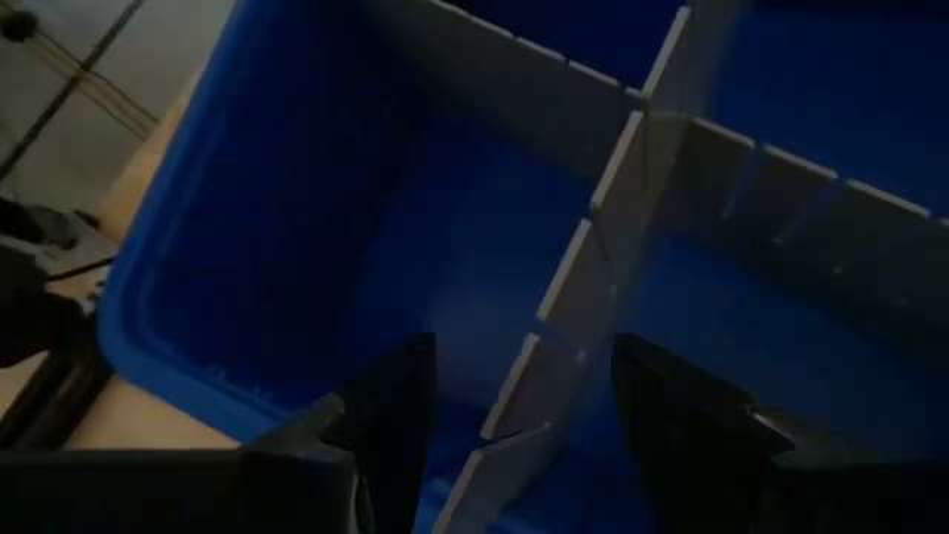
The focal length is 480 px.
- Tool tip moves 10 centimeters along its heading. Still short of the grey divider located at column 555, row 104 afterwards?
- Yes.
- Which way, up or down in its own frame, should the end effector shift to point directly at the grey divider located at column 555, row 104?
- Up.
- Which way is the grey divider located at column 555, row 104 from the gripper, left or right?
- Right.
